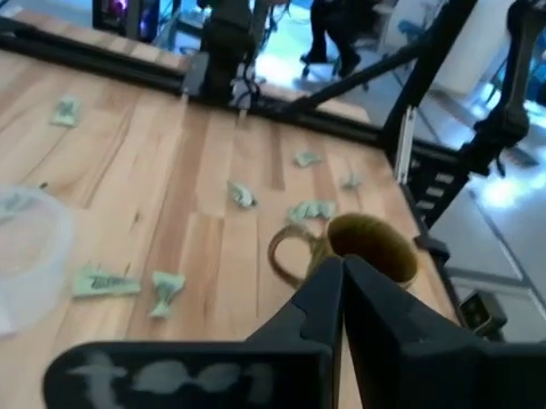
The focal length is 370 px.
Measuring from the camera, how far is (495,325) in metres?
0.414

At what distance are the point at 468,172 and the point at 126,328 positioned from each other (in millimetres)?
755

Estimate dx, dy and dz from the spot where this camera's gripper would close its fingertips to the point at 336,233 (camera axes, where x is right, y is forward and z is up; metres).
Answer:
(0.046, 0.282, -0.011)

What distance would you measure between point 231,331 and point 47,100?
0.450m

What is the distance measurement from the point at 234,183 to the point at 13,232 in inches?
10.59

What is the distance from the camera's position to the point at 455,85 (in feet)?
12.967

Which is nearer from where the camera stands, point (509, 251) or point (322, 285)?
point (322, 285)

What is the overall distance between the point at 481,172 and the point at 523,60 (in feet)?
0.805

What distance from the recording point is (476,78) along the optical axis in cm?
388.5

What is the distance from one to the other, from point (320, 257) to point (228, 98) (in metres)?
0.438

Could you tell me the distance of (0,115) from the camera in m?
0.523

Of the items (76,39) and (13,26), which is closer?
(13,26)

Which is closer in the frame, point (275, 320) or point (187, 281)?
point (275, 320)

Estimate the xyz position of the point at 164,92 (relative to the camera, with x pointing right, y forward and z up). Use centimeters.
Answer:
(-19.5, 69.2, 20.3)

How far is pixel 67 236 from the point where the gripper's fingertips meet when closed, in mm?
276

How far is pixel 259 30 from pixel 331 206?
329mm

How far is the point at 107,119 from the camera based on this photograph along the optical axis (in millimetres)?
582

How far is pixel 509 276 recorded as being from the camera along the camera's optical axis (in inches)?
78.50

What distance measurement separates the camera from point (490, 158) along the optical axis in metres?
0.767

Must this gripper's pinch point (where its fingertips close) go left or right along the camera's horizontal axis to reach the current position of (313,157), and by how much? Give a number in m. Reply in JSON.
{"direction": "right", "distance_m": 0.053}

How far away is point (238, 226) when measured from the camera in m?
0.488

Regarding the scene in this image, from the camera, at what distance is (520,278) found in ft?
6.576

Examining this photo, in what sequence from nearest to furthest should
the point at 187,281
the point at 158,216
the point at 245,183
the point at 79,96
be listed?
1. the point at 187,281
2. the point at 158,216
3. the point at 245,183
4. the point at 79,96

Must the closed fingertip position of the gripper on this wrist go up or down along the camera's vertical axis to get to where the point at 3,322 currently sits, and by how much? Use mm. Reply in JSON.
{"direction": "down", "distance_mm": 71}

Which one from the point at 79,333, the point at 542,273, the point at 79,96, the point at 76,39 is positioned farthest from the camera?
the point at 542,273

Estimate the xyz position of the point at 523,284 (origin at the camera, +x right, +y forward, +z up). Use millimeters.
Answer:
(1446, 1968, -463)

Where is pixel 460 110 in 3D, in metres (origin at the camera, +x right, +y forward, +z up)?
(1.974, 3.700, 0.993)
